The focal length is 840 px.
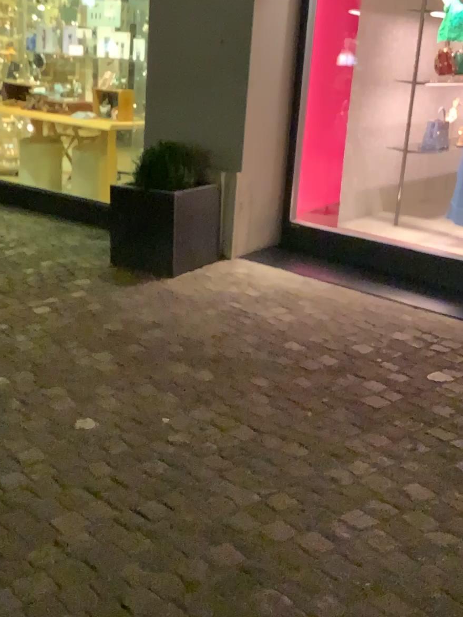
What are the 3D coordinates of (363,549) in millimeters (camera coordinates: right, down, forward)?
(376, 686, 2475)

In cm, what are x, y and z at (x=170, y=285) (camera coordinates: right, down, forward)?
(-36, -14, 490)

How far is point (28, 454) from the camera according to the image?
9.46ft

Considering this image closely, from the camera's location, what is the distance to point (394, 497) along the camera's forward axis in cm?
276

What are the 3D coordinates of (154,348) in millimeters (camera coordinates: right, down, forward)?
(-355, 183, 3893)

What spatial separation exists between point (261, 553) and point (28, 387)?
4.50ft

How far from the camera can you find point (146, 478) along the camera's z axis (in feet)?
9.15

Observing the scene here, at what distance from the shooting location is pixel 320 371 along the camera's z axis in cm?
375

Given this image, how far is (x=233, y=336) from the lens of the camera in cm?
411

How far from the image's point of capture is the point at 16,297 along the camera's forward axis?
445 cm

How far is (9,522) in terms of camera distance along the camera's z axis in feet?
8.19

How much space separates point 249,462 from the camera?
2931 millimetres

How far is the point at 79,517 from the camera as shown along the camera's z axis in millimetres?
2547
